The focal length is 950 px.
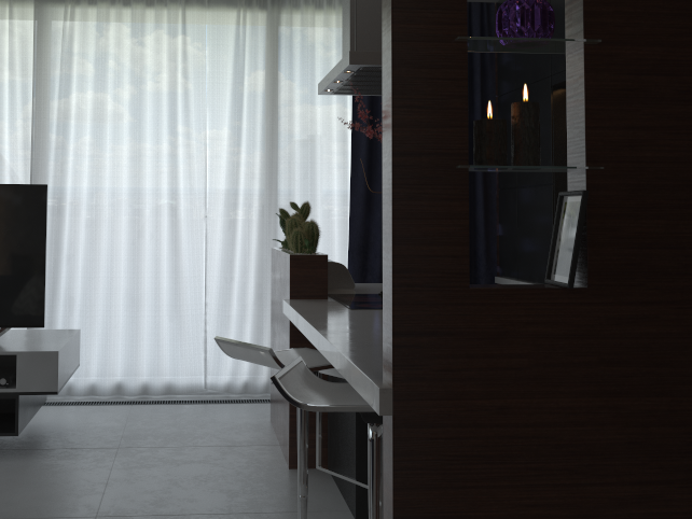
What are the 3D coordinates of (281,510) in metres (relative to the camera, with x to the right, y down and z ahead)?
(-0.25, 0.97, 3.81)

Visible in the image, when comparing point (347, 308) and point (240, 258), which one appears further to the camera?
point (240, 258)

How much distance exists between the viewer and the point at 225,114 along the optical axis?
607 cm

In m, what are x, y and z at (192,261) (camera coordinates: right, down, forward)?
(-0.98, 0.01, 6.04)

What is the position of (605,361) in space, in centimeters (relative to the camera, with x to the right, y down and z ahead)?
(58, 23, 224)

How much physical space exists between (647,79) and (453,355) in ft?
2.57

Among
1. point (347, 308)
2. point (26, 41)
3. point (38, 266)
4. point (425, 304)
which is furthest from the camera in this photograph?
point (26, 41)

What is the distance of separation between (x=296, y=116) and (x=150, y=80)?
0.98m

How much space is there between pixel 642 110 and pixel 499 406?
0.76 m

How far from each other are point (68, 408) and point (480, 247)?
2.76 meters

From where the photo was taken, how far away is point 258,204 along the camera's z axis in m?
6.14

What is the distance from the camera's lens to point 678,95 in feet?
7.36

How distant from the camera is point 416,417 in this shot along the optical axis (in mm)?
2174

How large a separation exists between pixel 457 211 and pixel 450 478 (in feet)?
1.94

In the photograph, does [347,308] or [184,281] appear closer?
[347,308]

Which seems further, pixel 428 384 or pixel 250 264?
pixel 250 264

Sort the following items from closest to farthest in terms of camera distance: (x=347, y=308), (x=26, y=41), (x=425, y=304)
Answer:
(x=425, y=304), (x=347, y=308), (x=26, y=41)

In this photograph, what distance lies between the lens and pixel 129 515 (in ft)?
12.2

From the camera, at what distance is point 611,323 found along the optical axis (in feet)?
7.34

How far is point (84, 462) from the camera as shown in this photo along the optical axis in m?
4.45

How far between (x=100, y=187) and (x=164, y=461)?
210cm

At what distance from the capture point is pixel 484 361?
2.19m

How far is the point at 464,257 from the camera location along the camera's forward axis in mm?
2177
